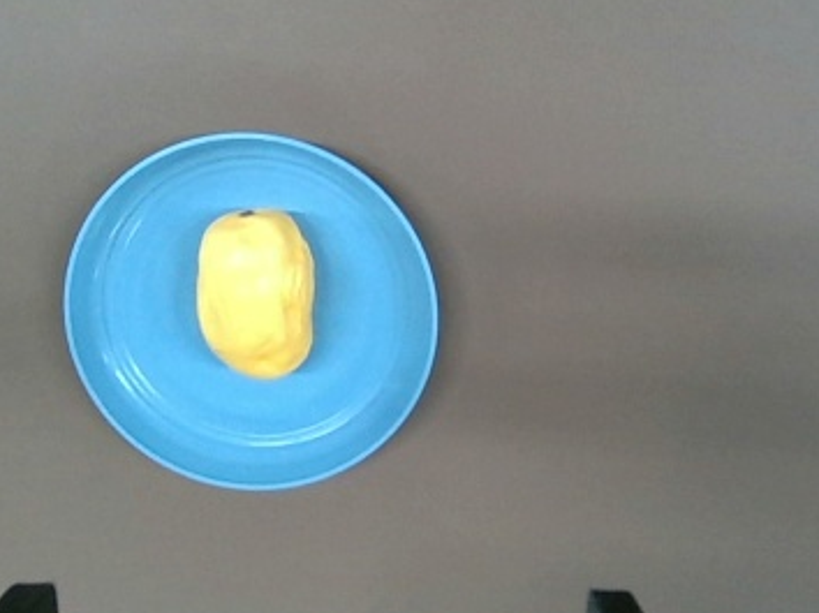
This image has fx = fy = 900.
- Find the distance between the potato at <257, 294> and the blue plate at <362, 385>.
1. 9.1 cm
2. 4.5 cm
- 1.
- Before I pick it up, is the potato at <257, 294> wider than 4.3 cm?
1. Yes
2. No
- 1.
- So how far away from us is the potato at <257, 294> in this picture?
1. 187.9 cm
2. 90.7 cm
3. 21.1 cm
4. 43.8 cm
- 4.
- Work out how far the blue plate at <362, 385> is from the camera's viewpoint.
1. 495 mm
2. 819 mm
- 1.
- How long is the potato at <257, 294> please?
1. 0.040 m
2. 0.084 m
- 2.
